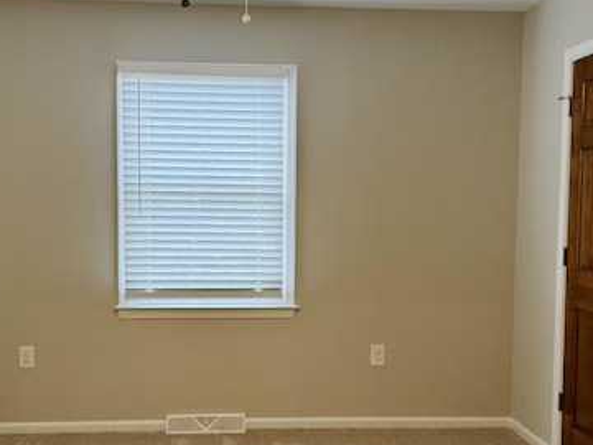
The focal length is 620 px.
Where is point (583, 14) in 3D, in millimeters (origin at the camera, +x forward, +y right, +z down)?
(3239, 1424, -1032)

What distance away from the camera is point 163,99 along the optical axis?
3.69 m

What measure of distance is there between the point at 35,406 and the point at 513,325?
2.96m

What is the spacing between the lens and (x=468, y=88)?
387cm

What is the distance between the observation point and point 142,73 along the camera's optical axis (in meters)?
3.66

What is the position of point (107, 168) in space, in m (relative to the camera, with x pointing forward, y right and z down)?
(3.63, -1.11, -0.31)

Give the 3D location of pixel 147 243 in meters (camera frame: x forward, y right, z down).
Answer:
(3.71, -0.90, 0.13)

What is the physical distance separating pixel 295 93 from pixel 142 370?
189 centimetres

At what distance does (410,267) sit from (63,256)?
6.87 ft

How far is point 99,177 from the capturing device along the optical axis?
143 inches

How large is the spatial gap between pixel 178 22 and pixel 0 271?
1794mm

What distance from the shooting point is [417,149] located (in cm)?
385

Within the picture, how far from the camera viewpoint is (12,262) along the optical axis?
358 cm

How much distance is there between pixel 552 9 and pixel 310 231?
181 cm

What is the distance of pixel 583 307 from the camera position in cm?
319

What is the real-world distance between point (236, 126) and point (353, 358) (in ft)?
5.20

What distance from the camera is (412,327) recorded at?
3870 mm

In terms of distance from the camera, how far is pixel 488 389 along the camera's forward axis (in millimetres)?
3927
